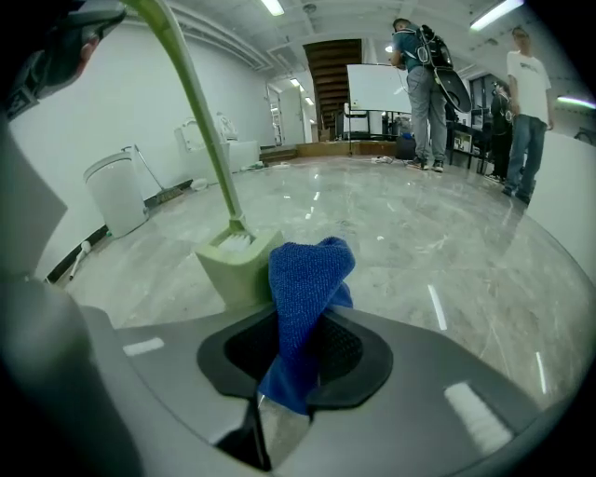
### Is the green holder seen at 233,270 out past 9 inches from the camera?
No

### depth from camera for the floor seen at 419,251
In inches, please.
Looks like 9.2 inches.

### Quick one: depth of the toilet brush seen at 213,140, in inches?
Close to 4.1 inches.

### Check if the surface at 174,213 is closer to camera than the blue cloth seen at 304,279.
No

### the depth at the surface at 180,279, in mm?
That's 236 millimeters.

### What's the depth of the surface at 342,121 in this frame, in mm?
Approximately 3464 millimeters.

